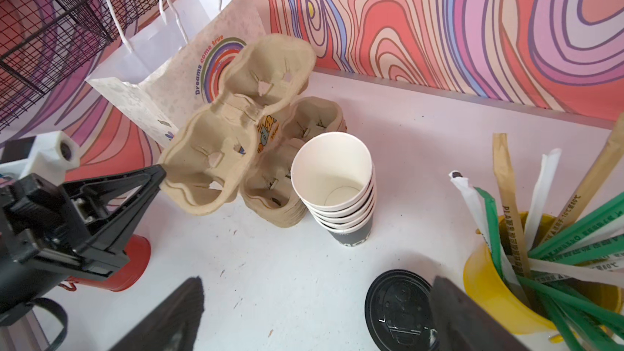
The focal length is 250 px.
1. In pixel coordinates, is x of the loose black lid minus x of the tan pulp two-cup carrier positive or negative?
Positive
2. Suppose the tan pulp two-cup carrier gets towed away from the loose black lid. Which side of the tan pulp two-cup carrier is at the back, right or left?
Right
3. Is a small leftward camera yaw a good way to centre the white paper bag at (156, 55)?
Yes
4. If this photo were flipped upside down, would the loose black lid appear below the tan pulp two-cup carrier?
No
